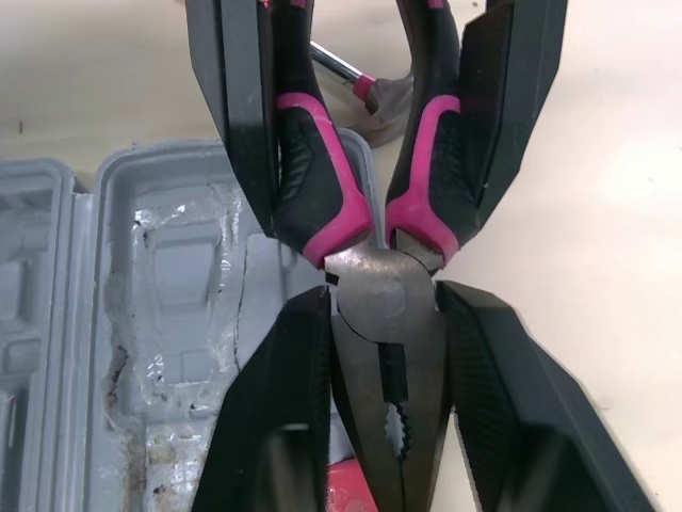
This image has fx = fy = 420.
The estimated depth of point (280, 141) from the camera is 9.5 centimeters.
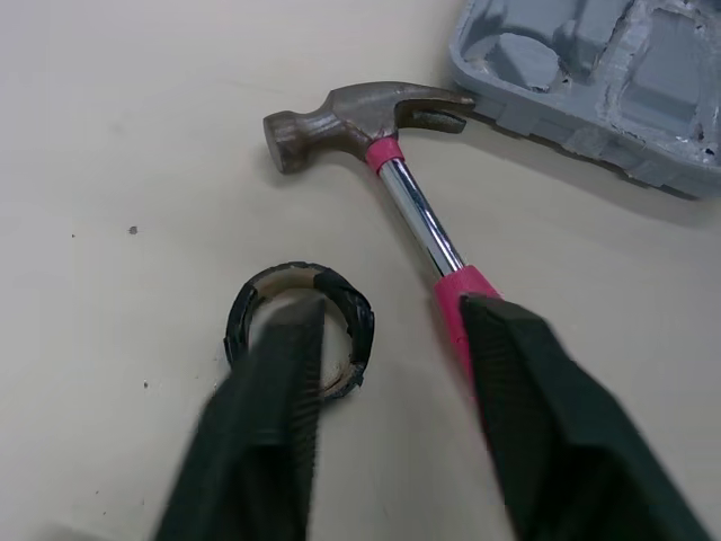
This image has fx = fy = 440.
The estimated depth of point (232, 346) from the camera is 12.2 centimeters.
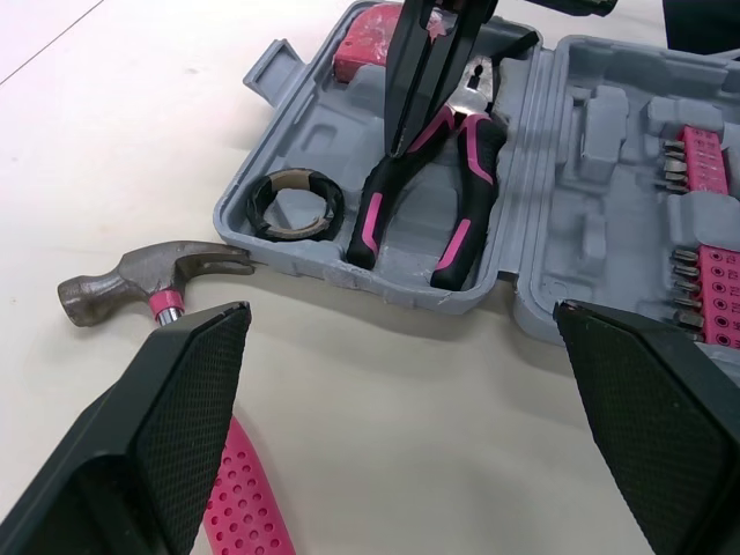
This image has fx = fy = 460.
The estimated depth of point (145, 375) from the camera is 6.6 centimeters.
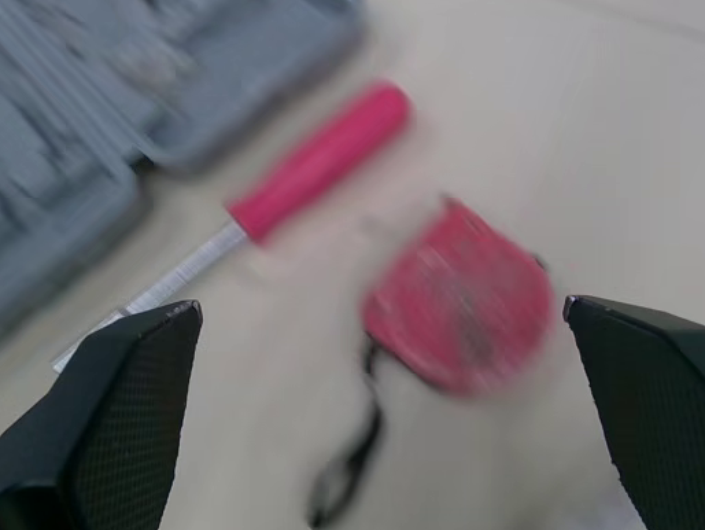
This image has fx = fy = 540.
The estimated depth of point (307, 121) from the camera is 23.7 centimeters.
